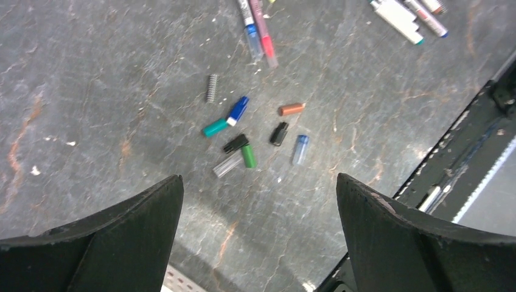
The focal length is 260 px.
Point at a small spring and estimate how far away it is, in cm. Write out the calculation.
Pixel: (213, 77)
Edges: (210, 102), (214, 74)
Span in pixels = sqrt((214 - 210)^2 + (102 - 74)^2) = 28 px
True span: about 3.6 cm
Depth = focal length * true span / span in pixels = 260 * 3.6 / 28 = 33.4 cm
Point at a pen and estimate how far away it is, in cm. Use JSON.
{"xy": [268, 44], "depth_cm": 34.2}
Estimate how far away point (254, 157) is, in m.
0.356
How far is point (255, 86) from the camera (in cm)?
35.1
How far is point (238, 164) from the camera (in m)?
0.347
